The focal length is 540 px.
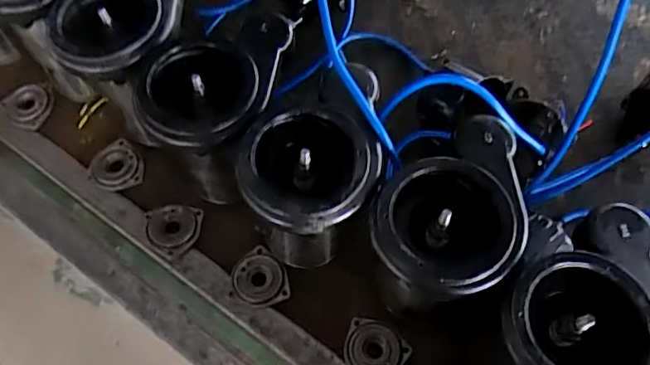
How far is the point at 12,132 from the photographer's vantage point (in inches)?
26.94

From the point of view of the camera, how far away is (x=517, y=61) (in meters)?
0.73

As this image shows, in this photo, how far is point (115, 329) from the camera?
4.463 ft

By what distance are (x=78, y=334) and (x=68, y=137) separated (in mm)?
863

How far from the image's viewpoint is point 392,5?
772mm

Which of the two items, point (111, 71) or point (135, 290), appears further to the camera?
point (135, 290)

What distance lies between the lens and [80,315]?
1.38 meters

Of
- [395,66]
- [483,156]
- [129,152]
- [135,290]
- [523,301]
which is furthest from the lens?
[395,66]

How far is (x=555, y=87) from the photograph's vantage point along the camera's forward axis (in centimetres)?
70.7

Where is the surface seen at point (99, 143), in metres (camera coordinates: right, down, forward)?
(-0.288, -0.050, 0.683)

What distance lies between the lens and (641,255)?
16.61 inches

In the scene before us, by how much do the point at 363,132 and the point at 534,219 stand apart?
202 millimetres

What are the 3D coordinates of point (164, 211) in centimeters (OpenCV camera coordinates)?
(-18.5, 3.3, 61.9)

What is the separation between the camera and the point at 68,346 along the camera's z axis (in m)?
1.34

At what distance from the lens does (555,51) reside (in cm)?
73.2

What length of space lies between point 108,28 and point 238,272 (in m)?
0.29

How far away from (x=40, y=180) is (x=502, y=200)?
535 millimetres

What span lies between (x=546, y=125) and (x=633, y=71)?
24.8cm

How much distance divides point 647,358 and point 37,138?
0.69 metres

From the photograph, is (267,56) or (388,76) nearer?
(267,56)

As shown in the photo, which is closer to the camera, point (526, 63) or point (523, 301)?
point (523, 301)

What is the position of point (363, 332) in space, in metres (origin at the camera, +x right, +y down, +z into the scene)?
(0.040, 0.157, 0.561)

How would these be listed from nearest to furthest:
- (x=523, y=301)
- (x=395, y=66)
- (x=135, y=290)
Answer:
(x=523, y=301), (x=135, y=290), (x=395, y=66)
